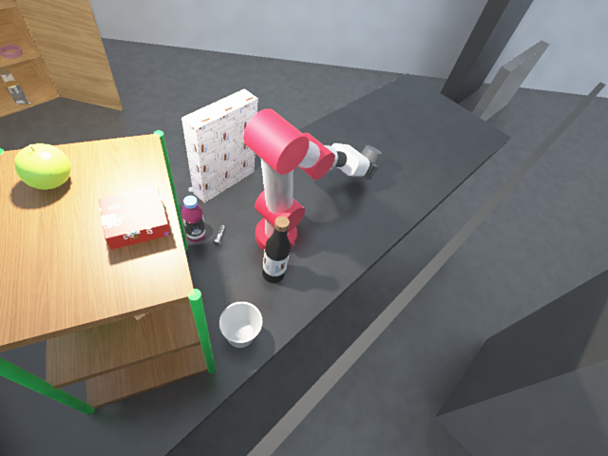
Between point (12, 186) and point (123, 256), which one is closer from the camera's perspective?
point (123, 256)

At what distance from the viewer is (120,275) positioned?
1.537 feet

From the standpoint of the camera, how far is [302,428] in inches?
53.71

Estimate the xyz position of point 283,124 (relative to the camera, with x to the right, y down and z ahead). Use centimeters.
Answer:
(-3.8, -19.1, 65.4)

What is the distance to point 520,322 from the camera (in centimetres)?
147.4

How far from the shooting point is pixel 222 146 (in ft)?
3.082

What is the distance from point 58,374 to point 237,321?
367 millimetres

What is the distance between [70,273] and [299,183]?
0.769m

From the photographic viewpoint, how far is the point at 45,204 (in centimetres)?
51.3

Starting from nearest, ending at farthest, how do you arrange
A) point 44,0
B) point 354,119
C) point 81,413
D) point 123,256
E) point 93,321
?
point 93,321 < point 123,256 < point 81,413 < point 354,119 < point 44,0

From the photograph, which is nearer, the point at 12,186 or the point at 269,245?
the point at 12,186

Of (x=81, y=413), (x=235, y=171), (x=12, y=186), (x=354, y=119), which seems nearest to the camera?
(x=12, y=186)

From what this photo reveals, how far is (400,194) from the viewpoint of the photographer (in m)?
1.184

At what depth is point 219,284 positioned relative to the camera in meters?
0.898

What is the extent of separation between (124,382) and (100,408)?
63mm

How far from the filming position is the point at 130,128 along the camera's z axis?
216.8cm

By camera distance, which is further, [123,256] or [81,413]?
[81,413]

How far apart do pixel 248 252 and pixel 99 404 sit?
464 mm

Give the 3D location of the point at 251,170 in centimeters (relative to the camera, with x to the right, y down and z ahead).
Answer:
(-16.8, -18.3, 112.4)

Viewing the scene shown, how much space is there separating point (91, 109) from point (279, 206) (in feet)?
6.577

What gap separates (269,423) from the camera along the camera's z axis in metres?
1.359

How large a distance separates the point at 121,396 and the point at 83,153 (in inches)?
18.83

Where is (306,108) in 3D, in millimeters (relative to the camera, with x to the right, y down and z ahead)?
(17, -862, 2552)
